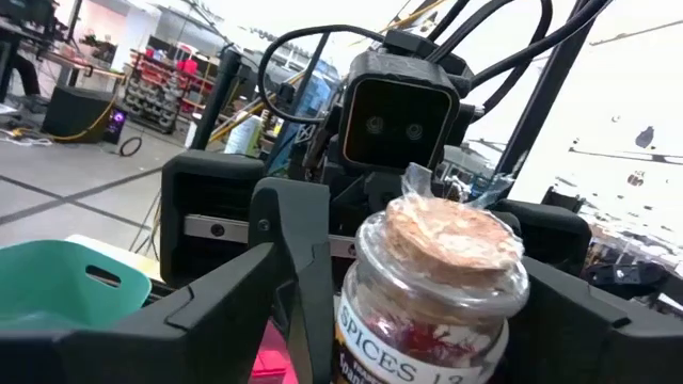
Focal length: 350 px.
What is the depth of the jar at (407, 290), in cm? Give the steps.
Physical span ≈ 3.8 cm
Opposite edges: (343, 289), (528, 294)
Span in the image = √((528 - 343)² + (294 - 289)²) = 185 px
Depth = focal length · physical span / span in the image = 350 · 3.8 / 185 = 7.2 cm
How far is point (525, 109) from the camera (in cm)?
65.5
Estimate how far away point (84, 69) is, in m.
3.96
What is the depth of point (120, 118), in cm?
422.6
